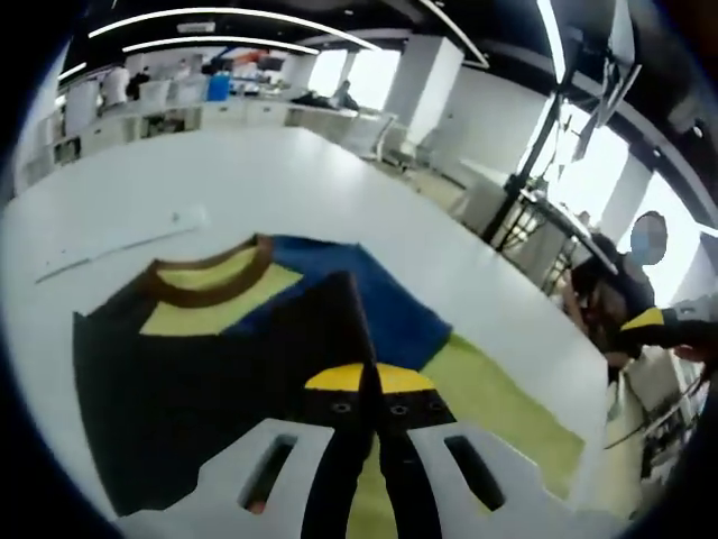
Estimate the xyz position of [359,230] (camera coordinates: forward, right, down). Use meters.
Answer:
(0.319, -0.012, -0.045)

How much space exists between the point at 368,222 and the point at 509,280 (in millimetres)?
257

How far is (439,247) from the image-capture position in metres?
0.35

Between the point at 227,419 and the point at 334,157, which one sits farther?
the point at 334,157

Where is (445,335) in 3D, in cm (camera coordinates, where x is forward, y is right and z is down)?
(20.0, 7.0, 6.4)

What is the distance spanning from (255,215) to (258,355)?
0.20 metres

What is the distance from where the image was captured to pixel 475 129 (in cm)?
359.4

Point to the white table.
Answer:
(281, 180)

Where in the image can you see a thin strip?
(112, 253)

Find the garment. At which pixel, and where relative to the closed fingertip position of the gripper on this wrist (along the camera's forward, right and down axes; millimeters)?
(224, 371), offset (0, -91, 20)

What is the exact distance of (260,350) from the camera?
14.4 centimetres

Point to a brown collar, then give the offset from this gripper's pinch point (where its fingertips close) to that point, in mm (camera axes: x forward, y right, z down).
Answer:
[208, 294], offset (38, -128, -26)

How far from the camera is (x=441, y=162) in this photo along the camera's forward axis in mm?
4262

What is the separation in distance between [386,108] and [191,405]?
4.74 metres

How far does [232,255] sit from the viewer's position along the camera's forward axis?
0.20 m

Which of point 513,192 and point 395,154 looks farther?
point 395,154

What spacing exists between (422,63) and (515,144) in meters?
2.15

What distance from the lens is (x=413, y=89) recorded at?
3.25m

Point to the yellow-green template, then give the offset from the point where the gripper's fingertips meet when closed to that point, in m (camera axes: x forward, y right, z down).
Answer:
(494,399), offset (0.045, 0.117, 0.072)

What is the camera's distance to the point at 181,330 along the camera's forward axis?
13.0 cm

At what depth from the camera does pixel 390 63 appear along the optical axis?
3.69 m

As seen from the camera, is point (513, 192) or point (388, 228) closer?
point (388, 228)
